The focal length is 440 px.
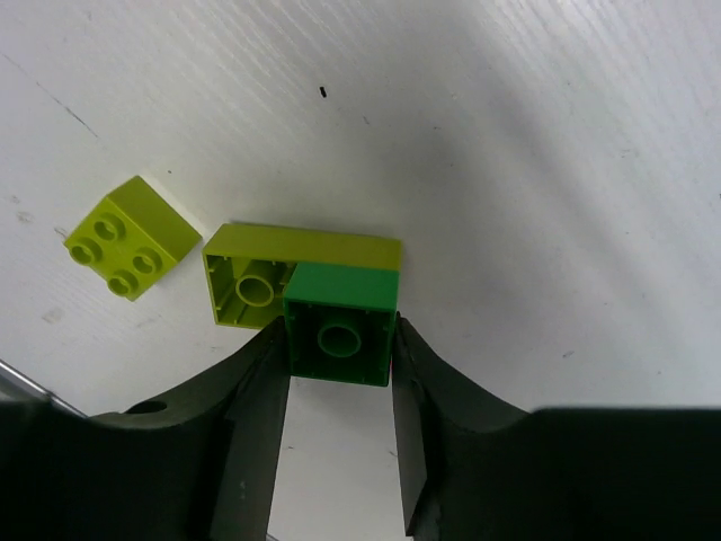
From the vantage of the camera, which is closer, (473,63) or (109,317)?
(473,63)

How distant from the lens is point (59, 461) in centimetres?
3.8

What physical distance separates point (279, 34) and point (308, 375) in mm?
102

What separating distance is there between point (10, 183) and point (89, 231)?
4.9 centimetres

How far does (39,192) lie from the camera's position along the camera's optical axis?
0.17m

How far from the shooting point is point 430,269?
162 mm

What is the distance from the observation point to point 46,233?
179 millimetres

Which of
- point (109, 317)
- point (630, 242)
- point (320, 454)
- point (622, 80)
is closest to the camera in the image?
point (622, 80)

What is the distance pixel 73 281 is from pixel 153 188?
6.9 cm

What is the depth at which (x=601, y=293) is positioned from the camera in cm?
15.7

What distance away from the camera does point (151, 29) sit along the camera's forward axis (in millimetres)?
130

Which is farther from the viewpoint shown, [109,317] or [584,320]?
[109,317]

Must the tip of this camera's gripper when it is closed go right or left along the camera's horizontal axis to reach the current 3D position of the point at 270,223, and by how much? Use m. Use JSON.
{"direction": "left", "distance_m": 0.026}

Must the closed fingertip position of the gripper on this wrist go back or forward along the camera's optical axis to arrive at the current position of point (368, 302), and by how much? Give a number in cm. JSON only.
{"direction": "back", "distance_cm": 3.0}

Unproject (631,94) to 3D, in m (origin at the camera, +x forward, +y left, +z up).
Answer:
(0.120, -0.075, 0.050)

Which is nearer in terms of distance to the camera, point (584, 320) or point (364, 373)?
point (364, 373)

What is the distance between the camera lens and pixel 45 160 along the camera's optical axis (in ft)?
0.53

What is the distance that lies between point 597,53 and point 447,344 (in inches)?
4.40

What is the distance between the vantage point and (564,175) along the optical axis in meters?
0.14

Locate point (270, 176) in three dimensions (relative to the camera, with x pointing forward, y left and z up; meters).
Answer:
(0.150, 0.031, 0.034)

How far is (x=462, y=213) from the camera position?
0.15 meters

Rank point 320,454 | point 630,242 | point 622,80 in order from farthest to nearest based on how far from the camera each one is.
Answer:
1. point 320,454
2. point 630,242
3. point 622,80

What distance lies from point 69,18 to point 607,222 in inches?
7.02

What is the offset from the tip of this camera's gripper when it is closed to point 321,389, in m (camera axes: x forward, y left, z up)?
(0.059, 0.012, -0.036)

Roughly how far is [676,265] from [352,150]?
115mm

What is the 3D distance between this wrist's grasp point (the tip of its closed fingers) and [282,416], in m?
0.04

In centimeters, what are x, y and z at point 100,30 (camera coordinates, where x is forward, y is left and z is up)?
(13.2, 7.9, 7.4)
